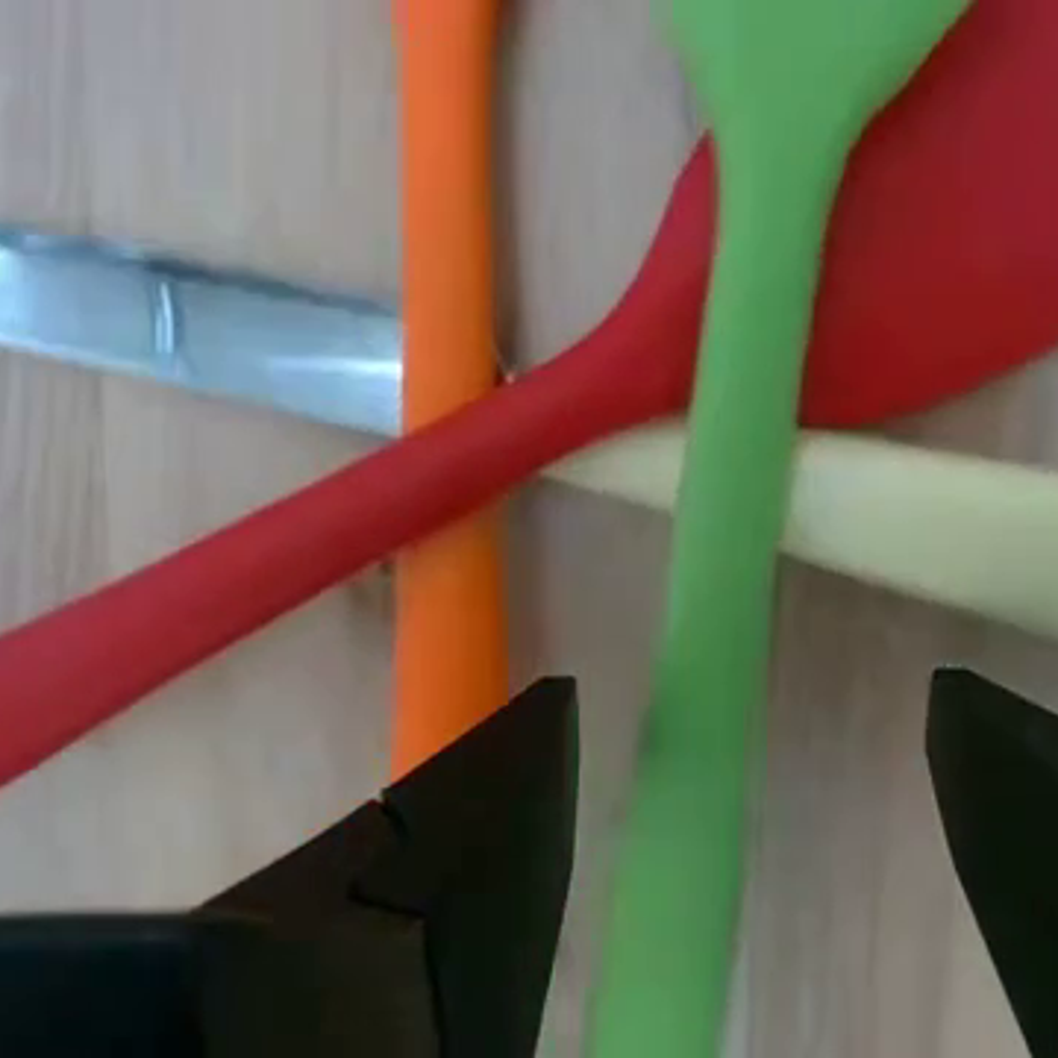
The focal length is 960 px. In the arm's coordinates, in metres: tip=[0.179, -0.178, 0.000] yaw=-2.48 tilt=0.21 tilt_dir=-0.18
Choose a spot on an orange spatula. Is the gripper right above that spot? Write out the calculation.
Orange spatula: pixel (451, 612)
Spot straight below the gripper: (745, 705)
Gap right in the picture ≈ -0.035 m
Gap up in the picture ≈ 0.010 m
Picture right, in the arm's axes = (cos(yaw), sin(yaw)) = (cos(-2.48), sin(-2.48)) = (-0.789, -0.614)
Picture up, in the arm's axes = (-sin(yaw), cos(yaw)) = (0.614, -0.789)
Move = gap right × picture right + gap up × picture up = -0.035 × (-0.789, -0.614) + 0.010 × (0.614, -0.789) = (0.034, 0.014) m
Target = tip + move = (0.179, -0.178) + (0.034, 0.014) = (0.213, -0.164) m
Length of the move = √(0.034² + 0.014²) = 0.037 m
Lined up (within 0.02 m)? 0.037 ≥ 0.02, so no
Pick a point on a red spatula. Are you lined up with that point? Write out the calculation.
Red spatula: pixel (889, 265)
Spot straight below the gripper: (745, 705)
Gap right in the picture ≈ 0.014 m
Gap up in the picture ≈ 0.050 m
Picture right, in the arm's axes = (cos(yaw), sin(yaw)) = (cos(-2.48), sin(-2.48)) = (-0.789, -0.614)
Picture up, in the arm's axes = (-sin(yaw), cos(yaw)) = (0.614, -0.789)
Move = gap right × picture right + gap up × picture up = 0.014 × (-0.789, -0.614) + 0.050 × (0.614, -0.789) = (0.020, -0.048) m
Target = tip + move = (0.179, -0.178) + (0.020, -0.048) = (0.199, -0.226) m
Length of the move = √(0.020² + (-0.048)²) = 0.052 m
Lined up (within 0.02 m)? 0.052 ≥ 0.02, so no
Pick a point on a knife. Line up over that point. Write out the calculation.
Knife: pixel (121, 310)
Spot straight below the gripper: (745, 705)
Gap right in the picture ≈ -0.086 m
Gap up in the picture ≈ 0.046 m
Picture right, in the arm's axes = (cos(yaw), sin(yaw)) = (cos(-2.48), sin(-2.48)) = (-0.789, -0.614)
Picture up, in the arm's axes = (-sin(yaw), cos(yaw)) = (0.614, -0.789)
Move = gap right × picture right + gap up × picture up = -0.086 × (-0.789, -0.614) + 0.046 × (0.614, -0.789) = (0.096, 0.017) m
Target = tip + move = (0.179, -0.178) + (0.096, 0.017) = (0.275, -0.161) m
Length of the move = √(0.096² + 0.017²) = 0.097 m
Already lined up (within 0.02 m)? 0.097 ≥ 0.02, so no
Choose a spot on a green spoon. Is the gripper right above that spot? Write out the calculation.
Green spoon: pixel (721, 504)
Spot straight below the gripper: (745, 705)
Gap right in the picture ≈ -0.003 m
Gap up in the picture ≈ 0.024 m
Picture right, in the arm's axes = (cos(yaw), sin(yaw)) = (cos(-2.48), sin(-2.48)) = (-0.789, -0.614)
Picture up, in the arm's axes = (-sin(yaw), cos(yaw)) = (0.614, -0.789)
Move = gap right × picture right + gap up × picture up = -0.003 × (-0.789, -0.614) + 0.024 × (0.614, -0.789) = (0.017, -0.017) m
Target = tip + move = (0.179, -0.178) + (0.017, -0.017) = (0.196, -0.195) m
Length of the move = √(0.017² + (-0.017)²) = 0.024 m
Lined up (within 0.02 m)? 0.024 ≥ 0.02, so no
